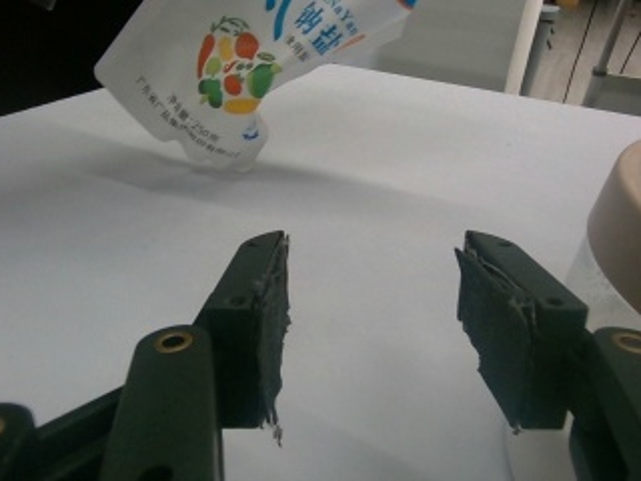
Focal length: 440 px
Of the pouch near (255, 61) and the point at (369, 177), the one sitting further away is the point at (369, 177).
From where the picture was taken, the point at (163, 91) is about 0.235 meters away.
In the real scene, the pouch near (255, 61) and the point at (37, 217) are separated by 0.141 meters, point to point.
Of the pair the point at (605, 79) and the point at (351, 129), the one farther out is the point at (605, 79).
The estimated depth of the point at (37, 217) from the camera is 0.232 meters.
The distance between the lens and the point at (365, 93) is 0.410 meters.
